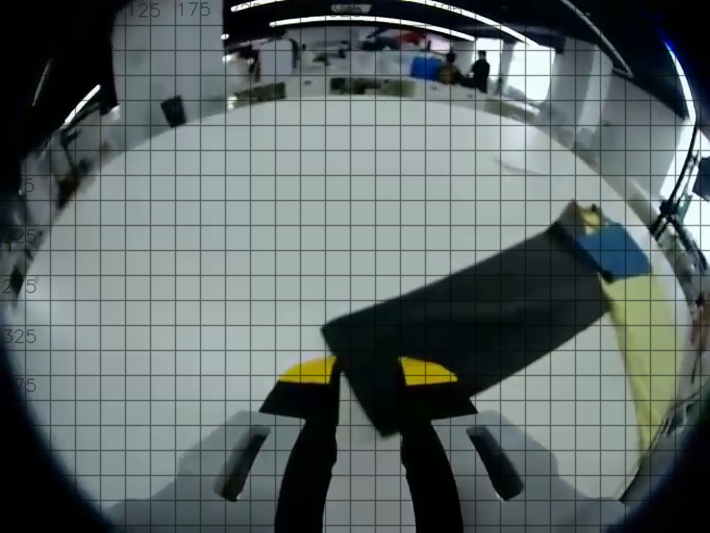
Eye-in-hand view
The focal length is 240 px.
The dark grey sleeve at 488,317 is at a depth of 0.17 m.
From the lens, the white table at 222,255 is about 0.20 m away.
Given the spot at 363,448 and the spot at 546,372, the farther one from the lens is the spot at 546,372.
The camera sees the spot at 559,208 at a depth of 0.30 m.
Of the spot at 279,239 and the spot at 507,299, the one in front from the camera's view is the spot at 507,299.
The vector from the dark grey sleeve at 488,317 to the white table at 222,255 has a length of 0.24 m.
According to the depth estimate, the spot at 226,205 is 0.25 m from the camera.
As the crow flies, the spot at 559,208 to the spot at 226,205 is 0.51 m.
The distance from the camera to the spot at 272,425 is 0.06 m.
